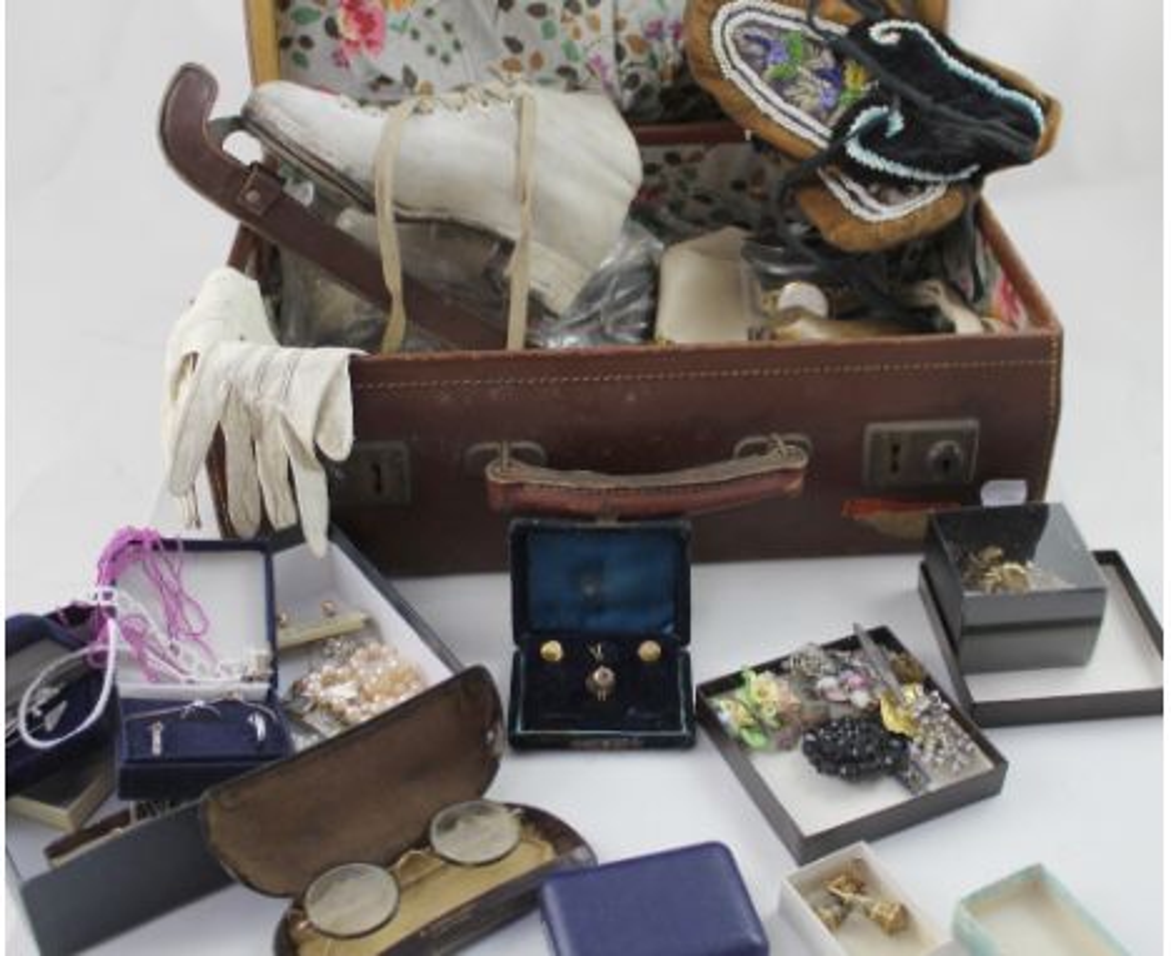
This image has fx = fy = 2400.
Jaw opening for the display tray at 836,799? 0.12m
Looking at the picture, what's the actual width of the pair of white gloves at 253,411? 0.11m
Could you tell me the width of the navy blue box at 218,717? 0.08m
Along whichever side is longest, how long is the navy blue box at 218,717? 0.14m
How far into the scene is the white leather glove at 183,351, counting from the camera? 1.33m
